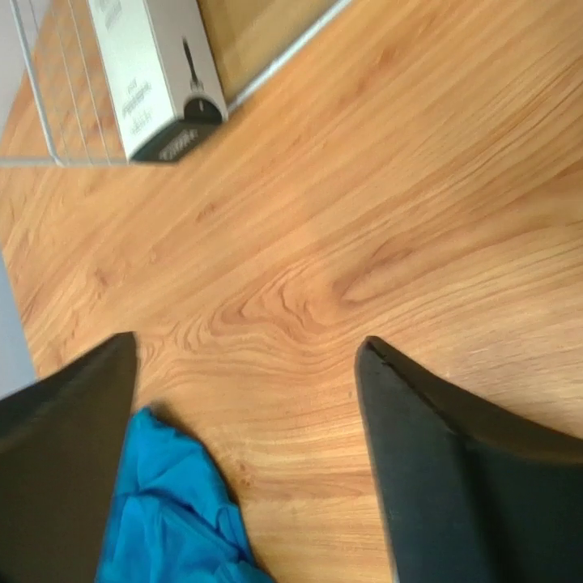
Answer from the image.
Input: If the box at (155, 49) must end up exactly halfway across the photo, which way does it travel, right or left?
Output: right
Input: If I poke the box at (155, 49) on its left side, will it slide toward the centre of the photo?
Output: yes
